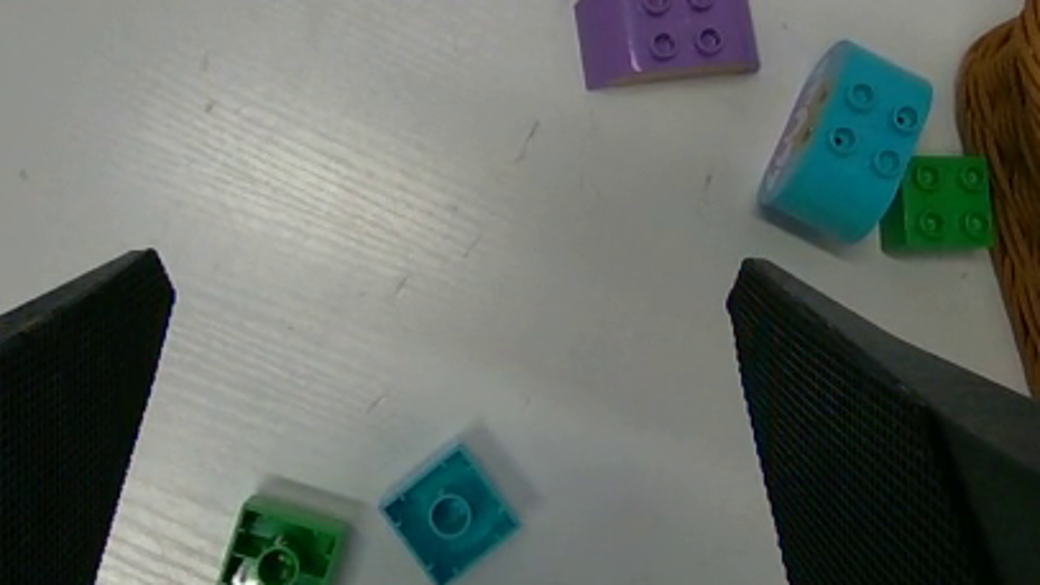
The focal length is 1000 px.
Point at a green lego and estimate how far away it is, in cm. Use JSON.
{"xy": [279, 563], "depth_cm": 30.3}
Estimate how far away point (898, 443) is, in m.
0.09
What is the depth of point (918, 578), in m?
0.09
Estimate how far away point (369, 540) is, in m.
0.32
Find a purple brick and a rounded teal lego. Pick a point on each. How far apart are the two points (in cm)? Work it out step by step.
Purple brick: pixel (678, 26), depth ~ 33.8 cm
Rounded teal lego: pixel (859, 116), depth ~ 31.9 cm
Difference across the image ~ 6.3 cm
Depth difference = 33.8 - 31.9 = 1.9 cm
Total distance = sqrt(difference across the image**2 + depth difference**2) = sqrt(6.3**2 + 1.9**2) = 6.6 cm
